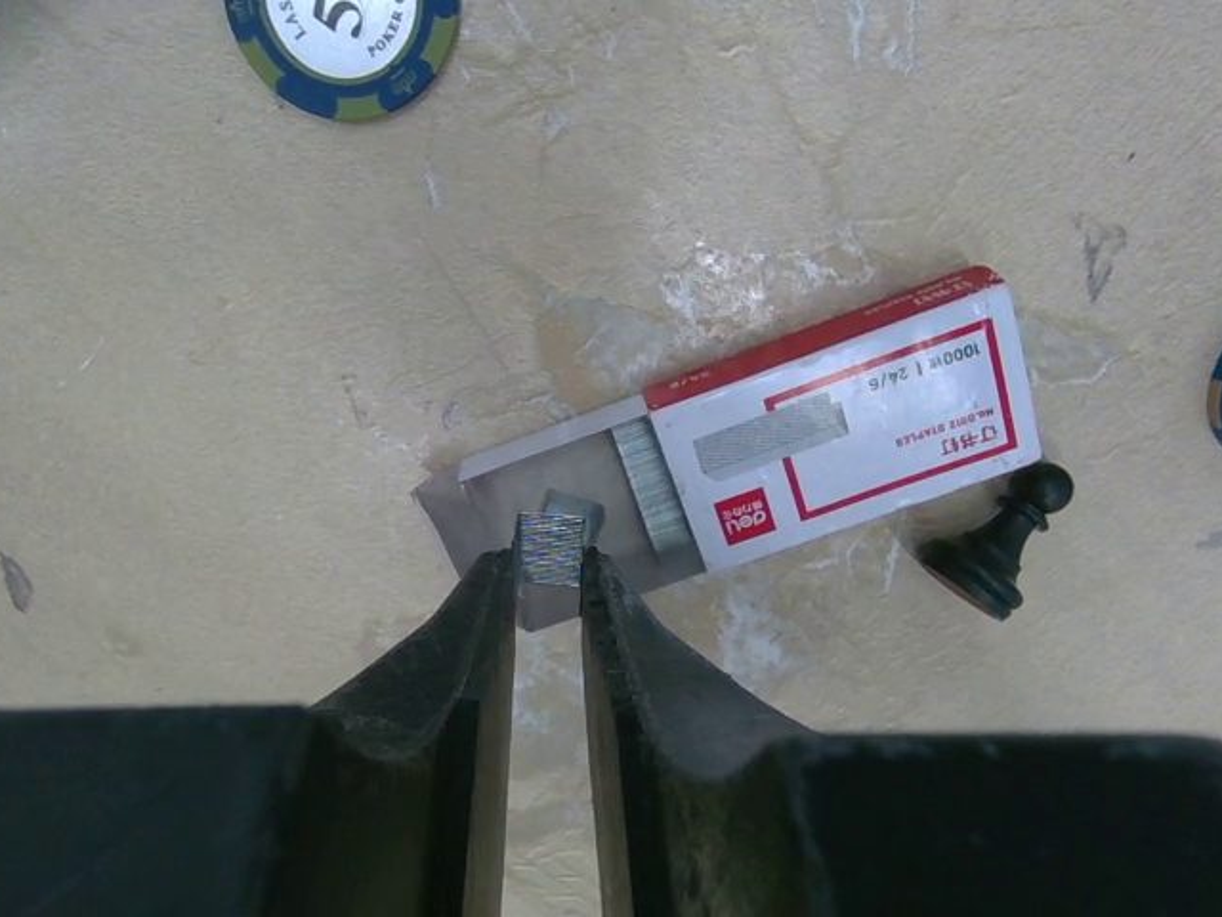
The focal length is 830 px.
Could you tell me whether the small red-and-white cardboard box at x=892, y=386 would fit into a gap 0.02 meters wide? no
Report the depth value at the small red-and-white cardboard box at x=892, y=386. 15.2 centimeters
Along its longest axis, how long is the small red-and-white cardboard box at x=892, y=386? 6.7 centimeters
